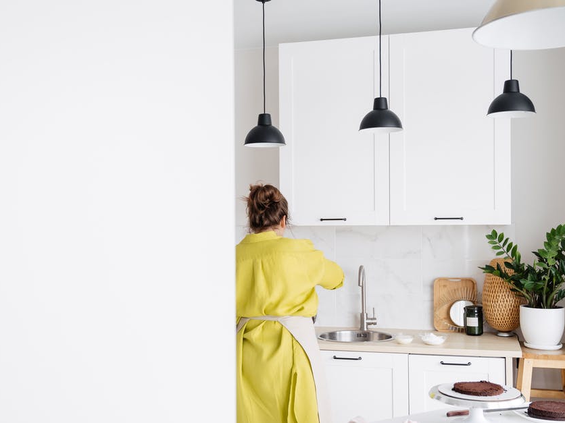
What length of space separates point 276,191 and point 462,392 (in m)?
1.00

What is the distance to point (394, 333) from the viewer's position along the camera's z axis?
291cm

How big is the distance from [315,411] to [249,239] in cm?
69

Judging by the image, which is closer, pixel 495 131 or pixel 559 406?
pixel 559 406

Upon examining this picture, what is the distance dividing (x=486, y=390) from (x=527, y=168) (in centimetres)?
171

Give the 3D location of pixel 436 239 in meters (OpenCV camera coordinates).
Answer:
(0.80, 0.14, 2.98)

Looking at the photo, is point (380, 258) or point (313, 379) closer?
point (313, 379)

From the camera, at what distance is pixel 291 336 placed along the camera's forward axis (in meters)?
2.17

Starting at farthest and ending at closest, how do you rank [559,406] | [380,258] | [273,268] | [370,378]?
[380,258] → [370,378] → [273,268] → [559,406]

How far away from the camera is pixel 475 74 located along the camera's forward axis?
263 cm

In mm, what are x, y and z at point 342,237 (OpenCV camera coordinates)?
(328, 144, 3123)

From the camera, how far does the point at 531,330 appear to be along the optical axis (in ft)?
8.31

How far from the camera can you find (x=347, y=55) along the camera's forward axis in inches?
110

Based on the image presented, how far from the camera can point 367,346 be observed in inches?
102

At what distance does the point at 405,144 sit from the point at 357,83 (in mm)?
386

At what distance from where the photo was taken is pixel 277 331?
2171 mm

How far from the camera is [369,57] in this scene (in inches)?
109

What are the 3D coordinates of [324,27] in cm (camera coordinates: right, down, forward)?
(21, -94, 292)

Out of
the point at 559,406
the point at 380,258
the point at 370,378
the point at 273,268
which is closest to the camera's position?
the point at 559,406

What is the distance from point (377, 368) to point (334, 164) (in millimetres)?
987

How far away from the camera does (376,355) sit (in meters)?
2.58

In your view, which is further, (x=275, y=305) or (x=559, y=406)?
(x=275, y=305)

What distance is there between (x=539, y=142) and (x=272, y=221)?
5.06ft
